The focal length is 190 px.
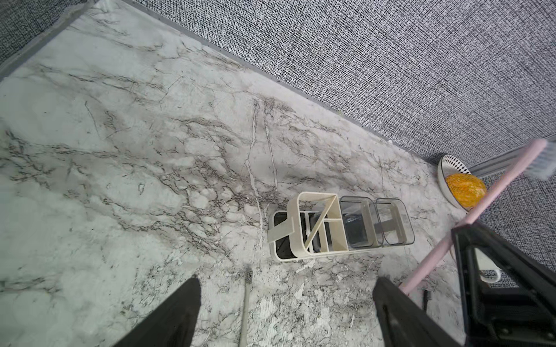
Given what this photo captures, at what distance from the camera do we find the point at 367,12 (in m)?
0.404

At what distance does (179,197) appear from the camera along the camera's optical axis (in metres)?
0.300

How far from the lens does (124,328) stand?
22.4cm

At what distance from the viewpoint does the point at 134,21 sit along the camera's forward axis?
0.387 m

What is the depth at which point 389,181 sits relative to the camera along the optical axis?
53.2cm

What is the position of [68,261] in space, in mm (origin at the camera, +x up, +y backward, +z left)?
(-91, -225, 251)

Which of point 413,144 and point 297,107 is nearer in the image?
point 297,107

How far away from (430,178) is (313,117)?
17.35 inches

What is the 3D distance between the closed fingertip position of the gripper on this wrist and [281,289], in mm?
247

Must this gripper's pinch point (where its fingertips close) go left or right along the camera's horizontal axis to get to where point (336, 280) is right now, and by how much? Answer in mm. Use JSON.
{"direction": "right", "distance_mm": 96}

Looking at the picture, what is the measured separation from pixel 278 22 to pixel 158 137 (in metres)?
0.349

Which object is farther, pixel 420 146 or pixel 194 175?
pixel 420 146

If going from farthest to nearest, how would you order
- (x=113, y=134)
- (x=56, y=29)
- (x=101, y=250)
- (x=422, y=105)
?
1. (x=422, y=105)
2. (x=56, y=29)
3. (x=113, y=134)
4. (x=101, y=250)

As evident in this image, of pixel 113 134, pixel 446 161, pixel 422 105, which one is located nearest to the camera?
pixel 113 134

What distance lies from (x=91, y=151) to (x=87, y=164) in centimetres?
2.0

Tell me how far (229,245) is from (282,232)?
0.294 ft

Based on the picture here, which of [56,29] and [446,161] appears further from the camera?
[446,161]

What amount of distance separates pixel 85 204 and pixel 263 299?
26.9 centimetres

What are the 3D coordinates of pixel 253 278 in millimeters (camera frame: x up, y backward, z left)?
(-147, -300, 47)

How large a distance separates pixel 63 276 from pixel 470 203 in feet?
2.909

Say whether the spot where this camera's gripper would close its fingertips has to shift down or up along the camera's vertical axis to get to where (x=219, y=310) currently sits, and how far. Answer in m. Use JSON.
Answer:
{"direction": "down", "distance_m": 0.123}

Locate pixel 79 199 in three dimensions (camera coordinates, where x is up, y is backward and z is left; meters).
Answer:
(-0.027, -0.250, 0.264)

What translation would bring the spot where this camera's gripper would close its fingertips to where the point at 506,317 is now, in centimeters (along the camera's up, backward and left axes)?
(-3.9, -3.6, -15.1)

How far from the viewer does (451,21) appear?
39.7cm

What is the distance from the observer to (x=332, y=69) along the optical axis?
1.651 ft

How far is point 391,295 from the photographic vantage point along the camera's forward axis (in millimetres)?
79

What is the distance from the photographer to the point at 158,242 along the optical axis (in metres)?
0.268
